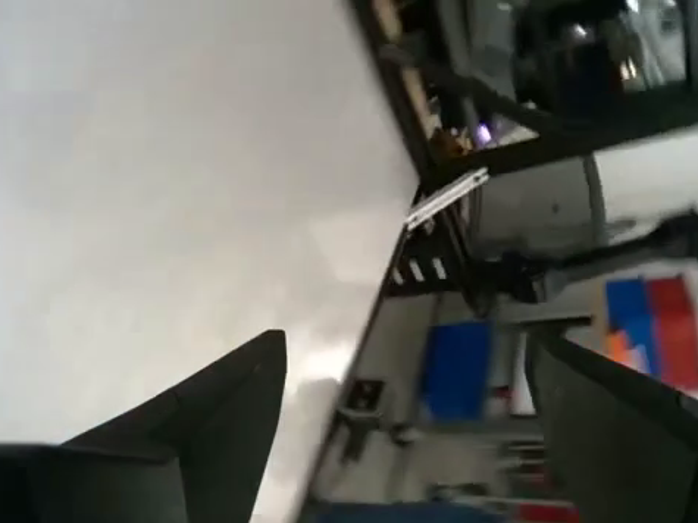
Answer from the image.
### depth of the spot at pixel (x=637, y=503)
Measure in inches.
~3 inches

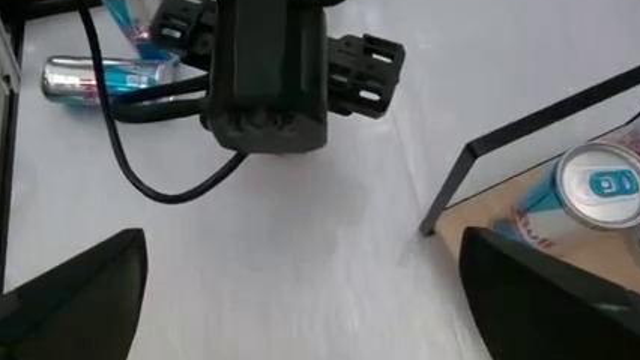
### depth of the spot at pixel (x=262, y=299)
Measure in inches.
~18 inches

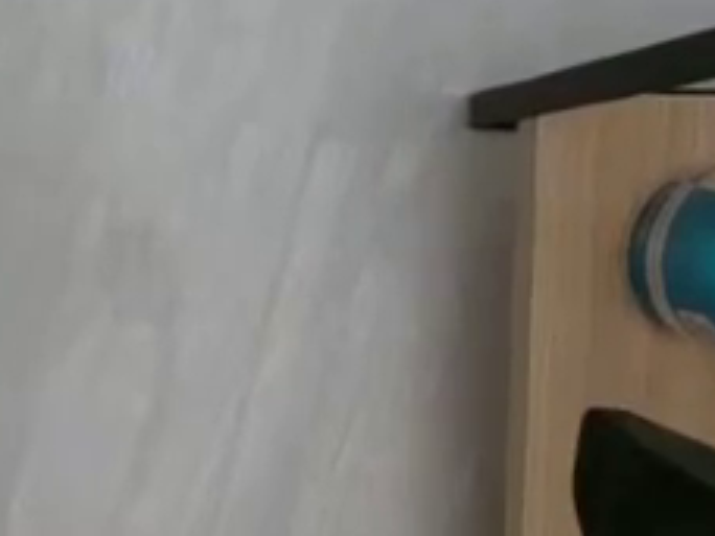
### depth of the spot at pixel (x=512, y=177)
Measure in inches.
~14 inches

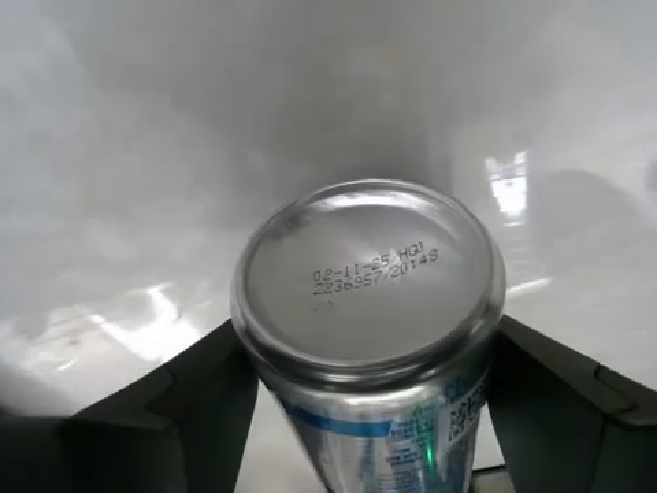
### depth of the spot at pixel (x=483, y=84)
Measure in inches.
~4 inches

